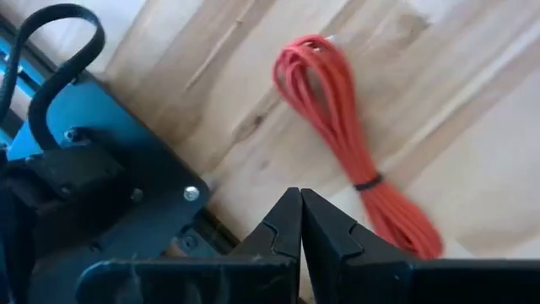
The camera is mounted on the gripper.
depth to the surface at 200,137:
19 cm.
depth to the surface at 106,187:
17 cm.
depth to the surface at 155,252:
18 cm.
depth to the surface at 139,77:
19 cm.
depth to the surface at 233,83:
18 cm.
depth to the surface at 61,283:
20 cm.
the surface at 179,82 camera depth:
18 cm.
